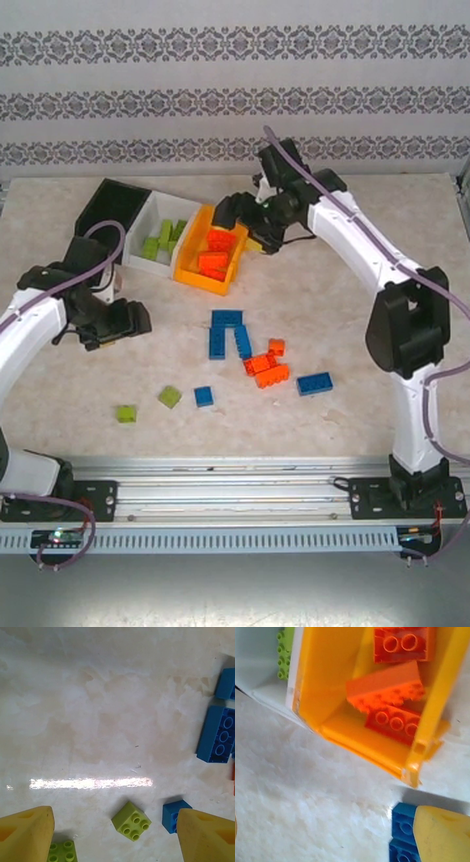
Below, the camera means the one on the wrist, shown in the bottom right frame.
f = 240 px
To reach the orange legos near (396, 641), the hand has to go right.
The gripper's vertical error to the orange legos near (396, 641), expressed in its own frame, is 5 centimeters up.
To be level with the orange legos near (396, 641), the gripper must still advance 15 centimeters.
